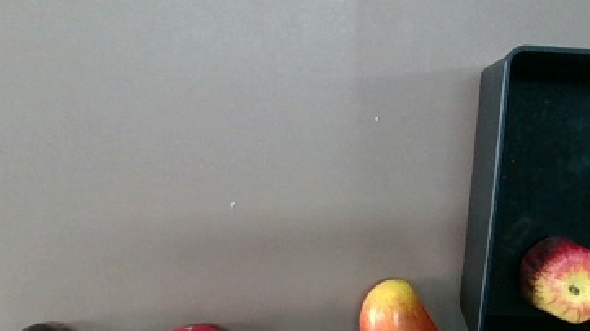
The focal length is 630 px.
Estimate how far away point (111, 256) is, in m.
0.561
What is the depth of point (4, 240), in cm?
55.7
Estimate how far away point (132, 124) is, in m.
0.538
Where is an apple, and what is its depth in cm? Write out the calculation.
Location: (566, 279)
Edge pixels: (549, 314), (581, 246)
Size in pixels = sqrt((581 - 549)^2 + (314 - 246)^2) = 75 px
Physical size ≈ 6.1 cm
Depth = focal length * physical size / size in pixels = 630 * 6.1 / 75 = 51.2 cm
